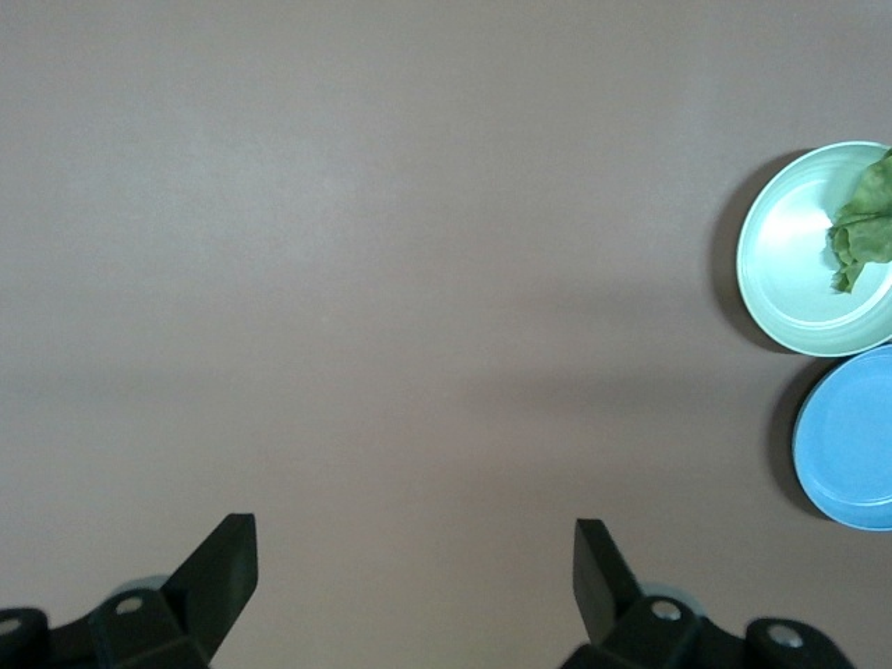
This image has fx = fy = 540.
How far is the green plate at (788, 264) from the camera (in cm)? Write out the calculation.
Physical size ~ 18.9 cm
Edge pixels: (814, 151), (814, 354)
Size in pixels = 354 - 151 = 203 px
Distance = focal length * physical size / size in pixels = 540 * 18.9 / 203 = 50.3 cm
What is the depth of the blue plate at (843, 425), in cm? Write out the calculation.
Physical size ~ 16.8 cm
Edge pixels: (842, 364), (842, 523)
Size in pixels = 523 - 364 = 159 px
Distance = focal length * physical size / size in pixels = 540 * 16.8 / 159 = 57.1 cm
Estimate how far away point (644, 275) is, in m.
0.52
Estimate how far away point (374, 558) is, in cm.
57.2
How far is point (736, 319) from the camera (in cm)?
53.4
